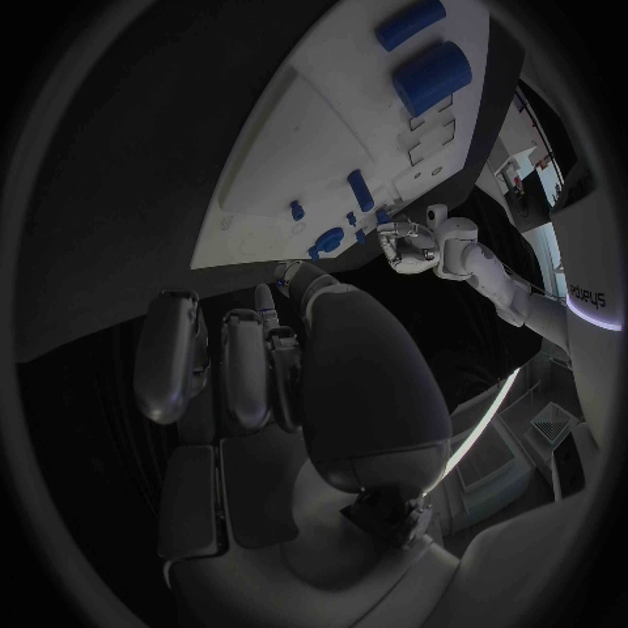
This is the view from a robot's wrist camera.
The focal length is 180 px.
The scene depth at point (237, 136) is 0.106 m.
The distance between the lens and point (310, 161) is 0.137 m.
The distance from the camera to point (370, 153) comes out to 0.165 m.
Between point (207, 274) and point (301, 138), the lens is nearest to point (301, 138).
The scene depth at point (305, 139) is 0.113 m.
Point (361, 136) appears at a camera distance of 0.138 m.
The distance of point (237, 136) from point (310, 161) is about 0.066 m.
